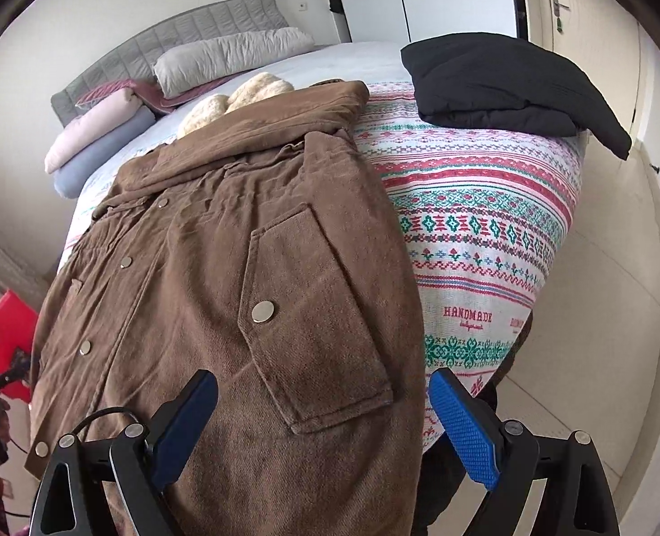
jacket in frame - YES
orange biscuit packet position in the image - orange biscuit packet not found
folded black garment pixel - <503, 86>
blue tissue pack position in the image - not found
